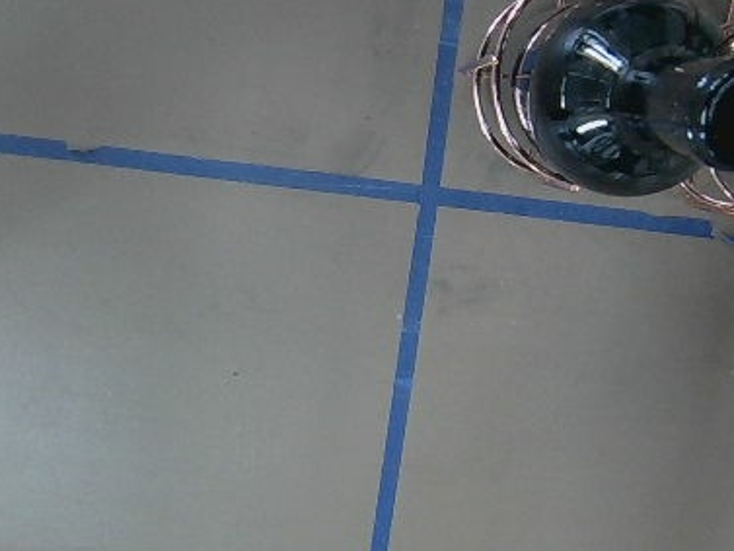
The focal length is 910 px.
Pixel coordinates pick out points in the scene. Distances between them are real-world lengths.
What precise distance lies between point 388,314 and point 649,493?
183 millimetres

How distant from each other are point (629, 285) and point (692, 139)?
0.875 feet

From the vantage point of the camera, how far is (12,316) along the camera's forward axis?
19.23 inches

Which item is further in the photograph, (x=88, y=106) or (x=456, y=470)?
(x=456, y=470)

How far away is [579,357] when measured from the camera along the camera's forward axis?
1.623 ft

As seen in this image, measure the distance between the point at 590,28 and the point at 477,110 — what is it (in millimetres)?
160

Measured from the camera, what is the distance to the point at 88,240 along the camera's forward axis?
0.482 meters

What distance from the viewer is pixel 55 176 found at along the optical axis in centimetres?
47.7

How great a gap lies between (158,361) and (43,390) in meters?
0.065

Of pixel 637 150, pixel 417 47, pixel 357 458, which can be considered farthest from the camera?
pixel 357 458

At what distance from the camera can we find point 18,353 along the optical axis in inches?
19.36

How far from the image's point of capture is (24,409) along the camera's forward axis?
497 mm

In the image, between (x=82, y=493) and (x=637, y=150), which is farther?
(x=82, y=493)

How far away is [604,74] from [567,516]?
0.977 feet

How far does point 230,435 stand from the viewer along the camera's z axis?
1.641 feet

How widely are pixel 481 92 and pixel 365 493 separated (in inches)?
8.98

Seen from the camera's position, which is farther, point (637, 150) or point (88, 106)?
point (88, 106)

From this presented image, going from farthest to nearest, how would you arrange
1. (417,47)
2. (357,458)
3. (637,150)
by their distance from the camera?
1. (357,458)
2. (417,47)
3. (637,150)

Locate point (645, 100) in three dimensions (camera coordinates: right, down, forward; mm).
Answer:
(83, -52, 273)

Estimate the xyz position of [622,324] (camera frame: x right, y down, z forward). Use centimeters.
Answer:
(13.9, 2.7, 49.2)

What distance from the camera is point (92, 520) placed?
0.508 metres

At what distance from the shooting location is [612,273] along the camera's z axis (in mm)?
487

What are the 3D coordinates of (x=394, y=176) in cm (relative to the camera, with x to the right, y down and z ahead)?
(1.4, -5.2, 47.8)
